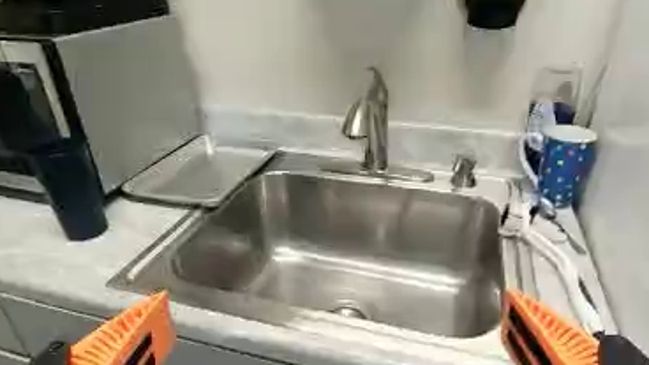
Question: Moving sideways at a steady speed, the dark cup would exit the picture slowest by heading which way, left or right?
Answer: right

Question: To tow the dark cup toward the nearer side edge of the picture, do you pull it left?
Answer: yes

